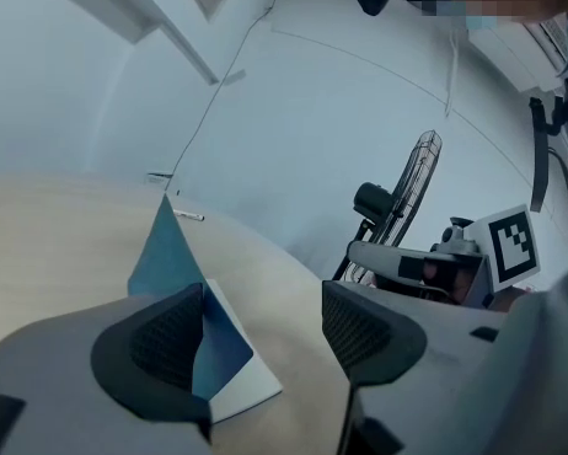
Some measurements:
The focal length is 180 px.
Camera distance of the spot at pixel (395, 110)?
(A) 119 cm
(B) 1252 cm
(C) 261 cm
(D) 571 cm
(A) 119 cm
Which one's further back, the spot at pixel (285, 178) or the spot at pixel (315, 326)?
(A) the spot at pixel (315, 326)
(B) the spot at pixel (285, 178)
(B) the spot at pixel (285, 178)
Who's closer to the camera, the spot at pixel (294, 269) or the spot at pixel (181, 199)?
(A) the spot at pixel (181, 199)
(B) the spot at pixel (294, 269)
(B) the spot at pixel (294, 269)
